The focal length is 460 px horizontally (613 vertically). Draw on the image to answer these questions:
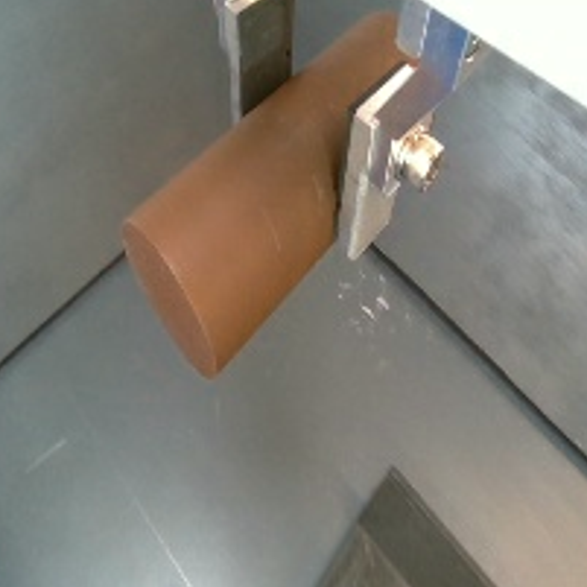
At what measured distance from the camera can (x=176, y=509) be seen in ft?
1.06

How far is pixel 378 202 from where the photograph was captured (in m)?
0.13

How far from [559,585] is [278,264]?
31.6 centimetres

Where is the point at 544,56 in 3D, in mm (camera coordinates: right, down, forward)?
(37, -26, 67)

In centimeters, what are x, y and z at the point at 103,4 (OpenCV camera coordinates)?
(-15.3, -17.5, 35.3)

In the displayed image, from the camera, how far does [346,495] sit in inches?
13.27

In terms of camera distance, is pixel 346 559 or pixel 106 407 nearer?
pixel 346 559

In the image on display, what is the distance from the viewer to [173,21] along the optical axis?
38.9 cm

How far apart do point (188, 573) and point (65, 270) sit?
0.657 ft

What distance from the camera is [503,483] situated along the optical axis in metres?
0.35

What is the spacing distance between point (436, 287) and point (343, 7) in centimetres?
20.9

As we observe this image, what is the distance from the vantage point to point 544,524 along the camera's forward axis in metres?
0.34

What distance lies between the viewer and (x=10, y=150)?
0.33 meters

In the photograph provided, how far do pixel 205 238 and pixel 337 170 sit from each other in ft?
0.14

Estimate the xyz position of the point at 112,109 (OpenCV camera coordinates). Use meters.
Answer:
(-0.150, -0.114, 0.368)

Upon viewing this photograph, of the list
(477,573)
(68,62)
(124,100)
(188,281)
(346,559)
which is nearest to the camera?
(188,281)

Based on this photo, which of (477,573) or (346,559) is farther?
(346,559)

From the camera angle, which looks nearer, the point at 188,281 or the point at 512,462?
the point at 188,281

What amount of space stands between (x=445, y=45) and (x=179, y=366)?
0.980 feet

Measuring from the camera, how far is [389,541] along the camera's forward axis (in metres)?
0.31

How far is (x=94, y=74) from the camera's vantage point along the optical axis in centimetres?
35.6

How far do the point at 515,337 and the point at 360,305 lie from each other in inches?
4.86

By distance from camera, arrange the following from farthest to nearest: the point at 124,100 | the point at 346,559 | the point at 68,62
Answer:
the point at 124,100 → the point at 68,62 → the point at 346,559
